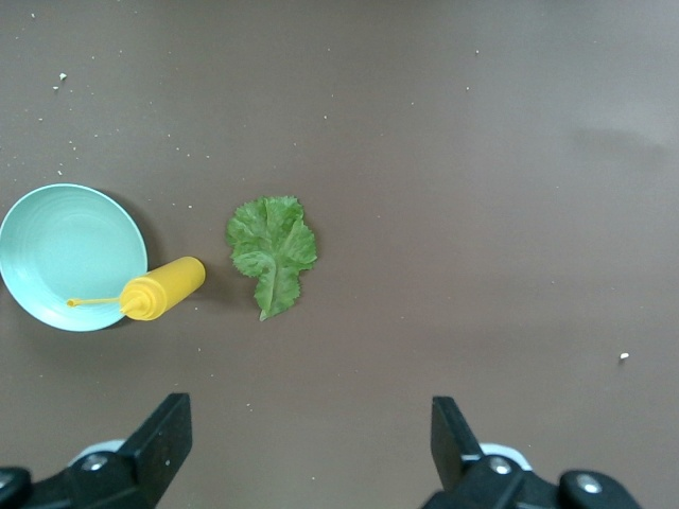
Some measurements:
<question>Suppose a caption reads 'the green lettuce leaf appears on the right side of the yellow squeeze bottle seen at (163, 286)'. Is the caption correct?
(1) yes
(2) no</question>
<answer>1</answer>
<question>Is the horizontal gap from the yellow squeeze bottle seen at (163, 286) to the right edge bigger than half the image width?
(1) yes
(2) no</question>
<answer>1</answer>
<question>Compared with the spot now at the image centre, does the mint-green plate seen at (71, 244) slip out of the picture later or earlier when the camera turns right?
(1) later
(2) earlier</question>
<answer>2</answer>
